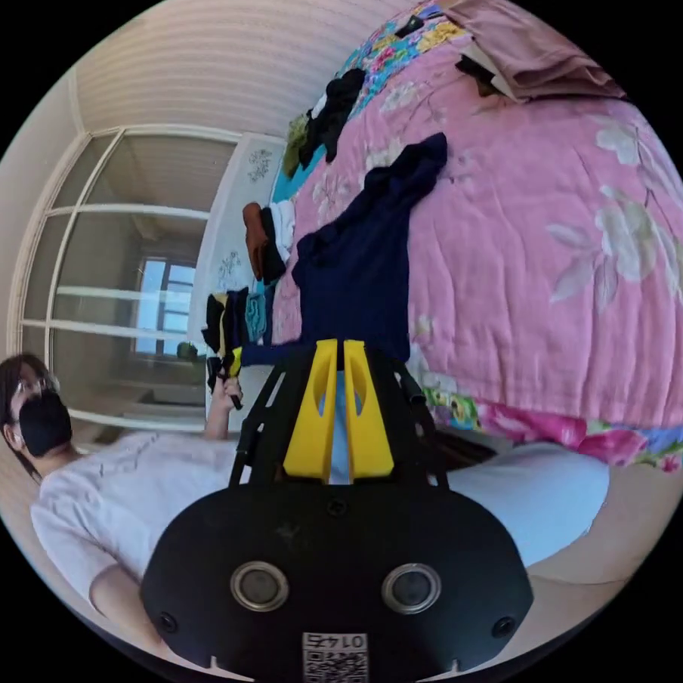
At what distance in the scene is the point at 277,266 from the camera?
773 millimetres

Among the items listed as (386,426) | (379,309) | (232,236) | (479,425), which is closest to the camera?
(386,426)

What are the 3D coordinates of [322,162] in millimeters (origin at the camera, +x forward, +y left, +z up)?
(588, 66, 629)

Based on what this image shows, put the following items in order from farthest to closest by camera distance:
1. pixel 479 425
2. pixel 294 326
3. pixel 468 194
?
pixel 294 326
pixel 479 425
pixel 468 194

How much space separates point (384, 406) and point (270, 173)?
180.8 centimetres

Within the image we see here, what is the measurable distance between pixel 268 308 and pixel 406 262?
746 millimetres

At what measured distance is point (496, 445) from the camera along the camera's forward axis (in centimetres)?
51.5

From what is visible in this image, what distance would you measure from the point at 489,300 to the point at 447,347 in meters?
0.069

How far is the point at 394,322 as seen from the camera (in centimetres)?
28.4

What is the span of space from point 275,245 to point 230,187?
3.187ft

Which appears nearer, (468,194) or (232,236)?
(468,194)

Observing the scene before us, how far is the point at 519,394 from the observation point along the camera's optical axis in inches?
5.92

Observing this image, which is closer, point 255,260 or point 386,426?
point 386,426

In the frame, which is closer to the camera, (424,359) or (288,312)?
(424,359)

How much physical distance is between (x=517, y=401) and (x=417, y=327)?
144 millimetres

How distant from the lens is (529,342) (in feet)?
0.461

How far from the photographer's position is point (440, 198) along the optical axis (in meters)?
0.218

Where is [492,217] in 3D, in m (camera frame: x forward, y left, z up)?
(0.165, -0.157, 0.129)

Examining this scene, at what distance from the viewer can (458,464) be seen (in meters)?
0.433

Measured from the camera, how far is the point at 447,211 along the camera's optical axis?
21.1 cm

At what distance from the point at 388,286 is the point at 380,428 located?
0.251m

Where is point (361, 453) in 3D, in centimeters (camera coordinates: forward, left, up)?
(6.3, -0.7, -3.6)

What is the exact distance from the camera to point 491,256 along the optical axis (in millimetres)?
170
